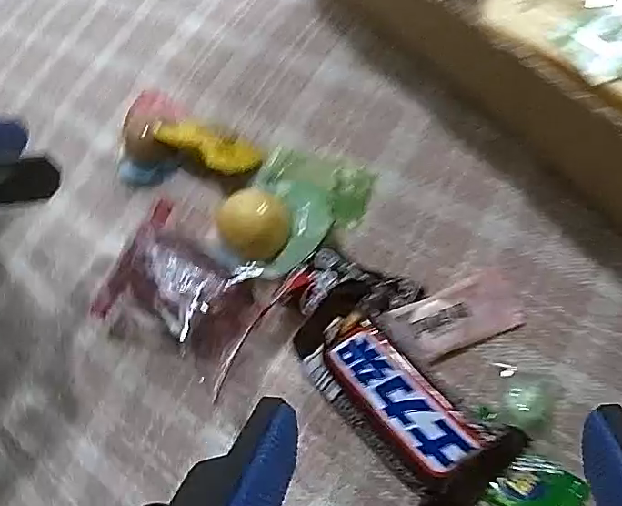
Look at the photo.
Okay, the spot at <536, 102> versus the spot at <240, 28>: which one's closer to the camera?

the spot at <536, 102>

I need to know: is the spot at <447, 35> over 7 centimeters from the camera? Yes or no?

yes

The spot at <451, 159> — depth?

20.8 centimeters

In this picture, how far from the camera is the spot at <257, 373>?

20.0 centimeters

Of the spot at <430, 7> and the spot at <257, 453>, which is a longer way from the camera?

the spot at <430, 7>

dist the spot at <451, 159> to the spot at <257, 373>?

10.8 centimeters

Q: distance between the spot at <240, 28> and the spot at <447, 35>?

13.1 centimeters

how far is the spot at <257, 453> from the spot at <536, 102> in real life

13.0 centimeters

